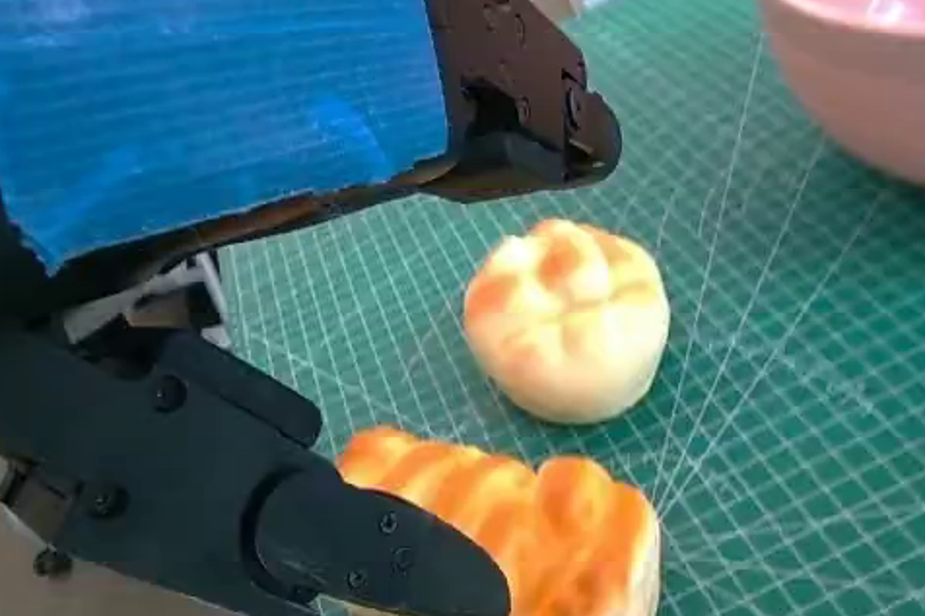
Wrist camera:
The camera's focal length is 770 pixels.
Input: The long bread located at (517, 550) needs to end up where the round bread located at (568, 319) is; how far left/right, up/down and forward/back should it go by the camera's axes? [inches] Count right and down and forward as positive.
Output: [0.8, -2.5, 2.3]
Input: Does the round bread located at (568, 319) span less than 2 inches in width?
Output: nope
